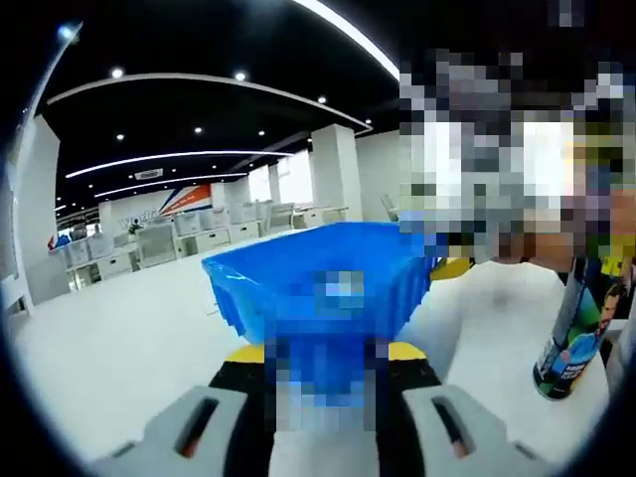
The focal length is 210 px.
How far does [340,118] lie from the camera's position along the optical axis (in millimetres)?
4164

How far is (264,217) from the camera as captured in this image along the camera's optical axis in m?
2.618

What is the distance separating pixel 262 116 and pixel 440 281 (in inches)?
172.23

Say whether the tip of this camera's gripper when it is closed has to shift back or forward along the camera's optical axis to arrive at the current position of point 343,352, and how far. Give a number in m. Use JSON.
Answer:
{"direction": "back", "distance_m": 0.034}

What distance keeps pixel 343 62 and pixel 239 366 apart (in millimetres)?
3338

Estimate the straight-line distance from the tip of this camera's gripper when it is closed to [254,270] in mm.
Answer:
119

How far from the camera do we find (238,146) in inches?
187.27

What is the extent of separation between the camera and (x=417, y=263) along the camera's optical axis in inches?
6.32

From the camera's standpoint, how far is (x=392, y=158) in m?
4.445

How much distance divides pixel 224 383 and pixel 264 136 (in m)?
5.389

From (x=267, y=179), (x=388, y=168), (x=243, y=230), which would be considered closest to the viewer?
(x=243, y=230)

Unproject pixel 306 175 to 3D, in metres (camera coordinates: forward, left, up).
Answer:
(5.496, 0.494, 1.815)

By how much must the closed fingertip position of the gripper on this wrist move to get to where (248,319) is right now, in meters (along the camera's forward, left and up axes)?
(0.004, 0.048, -0.002)

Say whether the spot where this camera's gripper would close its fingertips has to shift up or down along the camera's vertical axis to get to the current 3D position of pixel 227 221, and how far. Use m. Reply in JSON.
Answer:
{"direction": "up", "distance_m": 0.293}

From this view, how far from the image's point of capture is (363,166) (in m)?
4.941

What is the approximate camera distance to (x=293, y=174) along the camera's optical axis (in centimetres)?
578.4

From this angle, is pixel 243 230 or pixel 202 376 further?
pixel 243 230

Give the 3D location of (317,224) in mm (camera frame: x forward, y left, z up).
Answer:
(3166, 109, 272)

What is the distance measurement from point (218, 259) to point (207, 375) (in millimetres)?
132

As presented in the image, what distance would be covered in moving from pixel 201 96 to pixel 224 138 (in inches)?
73.91

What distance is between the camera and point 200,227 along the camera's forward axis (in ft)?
6.524

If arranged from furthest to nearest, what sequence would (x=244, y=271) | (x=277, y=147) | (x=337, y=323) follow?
(x=277, y=147)
(x=244, y=271)
(x=337, y=323)

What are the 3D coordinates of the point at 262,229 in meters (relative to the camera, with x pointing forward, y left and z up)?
(2.606, 0.793, 0.167)

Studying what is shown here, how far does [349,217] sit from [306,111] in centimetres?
242.3

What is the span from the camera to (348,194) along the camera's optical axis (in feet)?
14.321

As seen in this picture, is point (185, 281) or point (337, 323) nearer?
point (337, 323)
